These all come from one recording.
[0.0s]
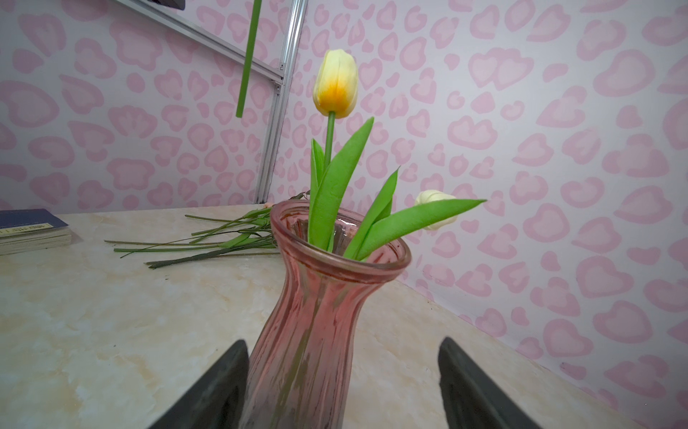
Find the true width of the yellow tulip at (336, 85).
3.1 cm

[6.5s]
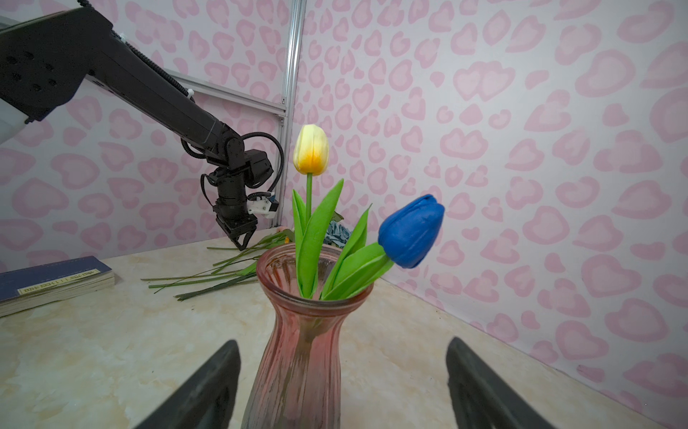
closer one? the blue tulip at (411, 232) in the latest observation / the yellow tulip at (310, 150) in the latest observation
The blue tulip

